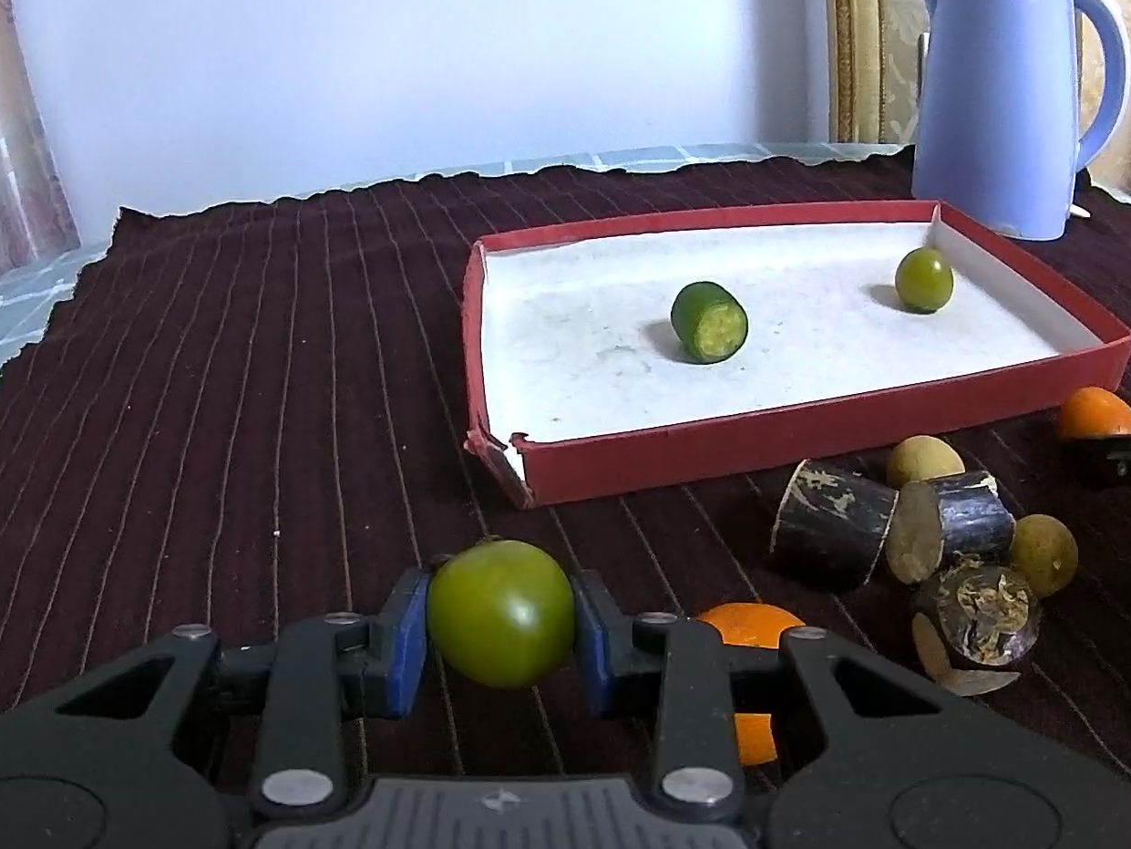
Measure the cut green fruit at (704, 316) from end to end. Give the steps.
Real size ≈ 3.8 cm
Edge pixels: (684, 287), (732, 354)
Size in pixels = √((732 - 684)² + (354 - 287)²) = 82 px
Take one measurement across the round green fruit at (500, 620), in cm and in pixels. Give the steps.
Real size ≈ 3.1 cm
Edge pixels: (500, 539), (500, 688)
Size in pixels = 688 - 539 = 149 px
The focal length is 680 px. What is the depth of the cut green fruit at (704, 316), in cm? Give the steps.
Depth = focal length × real size / size in pixels = 680 × 3.8 / 82 = 31.5 cm
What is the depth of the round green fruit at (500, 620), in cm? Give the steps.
Depth = focal length × real size / size in pixels = 680 × 3.1 / 149 = 14.1 cm
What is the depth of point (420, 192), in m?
0.603
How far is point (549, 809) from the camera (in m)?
0.058
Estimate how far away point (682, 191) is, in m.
0.530
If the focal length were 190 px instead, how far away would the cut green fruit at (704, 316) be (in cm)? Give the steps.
Depth = focal length × real size / size in pixels = 190 × 3.8 / 82 = 8.8 cm
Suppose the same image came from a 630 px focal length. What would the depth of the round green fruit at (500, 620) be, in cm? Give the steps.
Depth = focal length × real size / size in pixels = 630 × 3.1 / 149 = 13.1 cm
